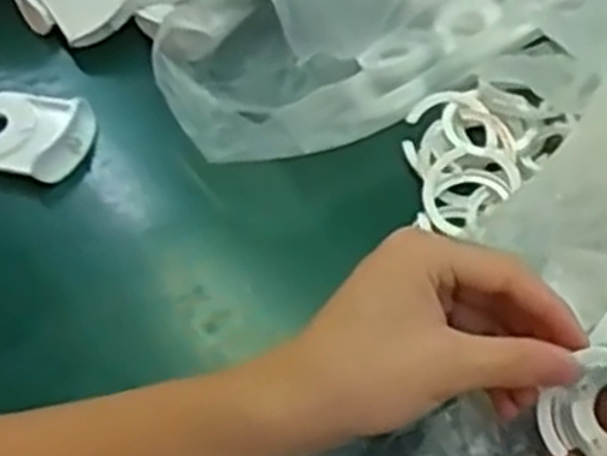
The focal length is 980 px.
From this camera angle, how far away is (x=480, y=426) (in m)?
0.427

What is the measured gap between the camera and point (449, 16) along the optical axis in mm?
594

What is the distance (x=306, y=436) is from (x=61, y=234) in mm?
216

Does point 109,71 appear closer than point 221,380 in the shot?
No

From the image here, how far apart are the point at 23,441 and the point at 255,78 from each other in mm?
288

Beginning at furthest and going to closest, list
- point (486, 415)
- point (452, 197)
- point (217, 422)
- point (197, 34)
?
point (197, 34)
point (452, 197)
point (486, 415)
point (217, 422)

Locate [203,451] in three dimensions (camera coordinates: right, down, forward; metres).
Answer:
(-0.038, 0.085, 0.375)

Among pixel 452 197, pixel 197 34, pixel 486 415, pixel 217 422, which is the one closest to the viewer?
pixel 217 422

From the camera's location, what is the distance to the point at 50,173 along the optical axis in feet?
1.819

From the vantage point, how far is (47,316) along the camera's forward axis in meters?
0.493

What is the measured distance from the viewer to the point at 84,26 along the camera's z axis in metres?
0.627

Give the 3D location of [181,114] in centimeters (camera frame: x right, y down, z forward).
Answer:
(-6.7, -6.3, 55.1)

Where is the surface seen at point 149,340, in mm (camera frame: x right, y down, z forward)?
(-76, 56, 491)

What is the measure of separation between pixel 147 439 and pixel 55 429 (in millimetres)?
38

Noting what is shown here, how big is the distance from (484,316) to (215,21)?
0.295 metres

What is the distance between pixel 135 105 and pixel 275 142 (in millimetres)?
122

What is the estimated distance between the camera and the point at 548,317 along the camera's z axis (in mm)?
391

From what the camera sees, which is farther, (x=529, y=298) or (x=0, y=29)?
(x=0, y=29)

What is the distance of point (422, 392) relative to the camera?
0.369 meters

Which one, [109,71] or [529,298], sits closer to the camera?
[529,298]

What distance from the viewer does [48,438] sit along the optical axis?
38.4 cm

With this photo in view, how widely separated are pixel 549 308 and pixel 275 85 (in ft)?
0.890

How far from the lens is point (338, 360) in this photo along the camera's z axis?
371mm
